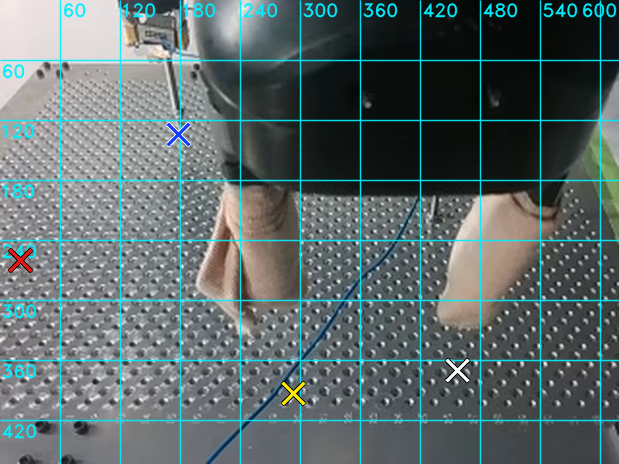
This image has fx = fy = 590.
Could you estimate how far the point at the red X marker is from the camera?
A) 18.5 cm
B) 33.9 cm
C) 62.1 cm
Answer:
C
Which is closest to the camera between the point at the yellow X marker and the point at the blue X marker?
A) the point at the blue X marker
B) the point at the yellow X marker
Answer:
B
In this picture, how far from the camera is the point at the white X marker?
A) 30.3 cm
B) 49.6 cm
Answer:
B
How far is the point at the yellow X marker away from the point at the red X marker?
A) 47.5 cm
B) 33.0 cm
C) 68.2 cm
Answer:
B
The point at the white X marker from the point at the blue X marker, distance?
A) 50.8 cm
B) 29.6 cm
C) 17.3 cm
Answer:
A
